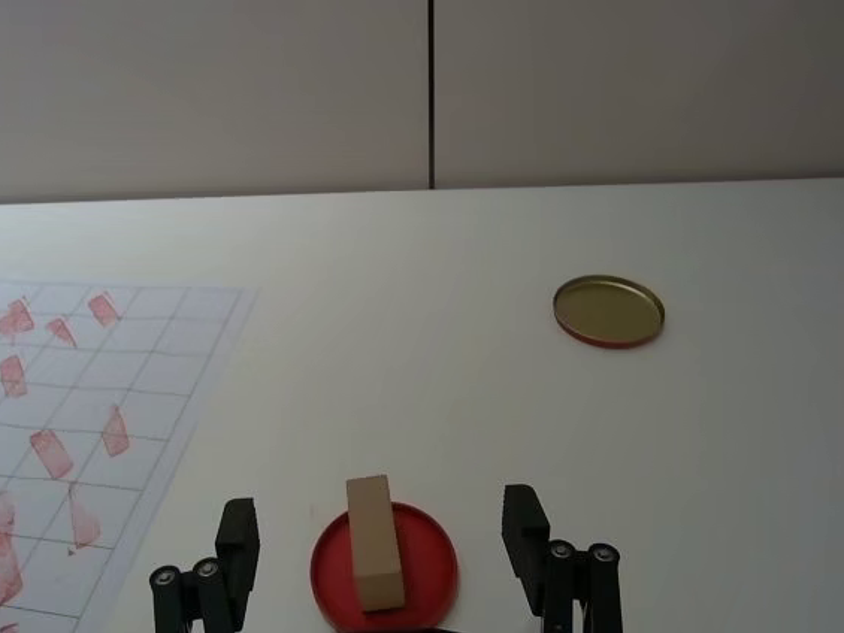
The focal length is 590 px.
> the wooden stamp how wide
18 mm
> Quick one: depth of the wooden stamp?
233 mm
> Looking at this picture, how long is the wooden stamp?
54 mm
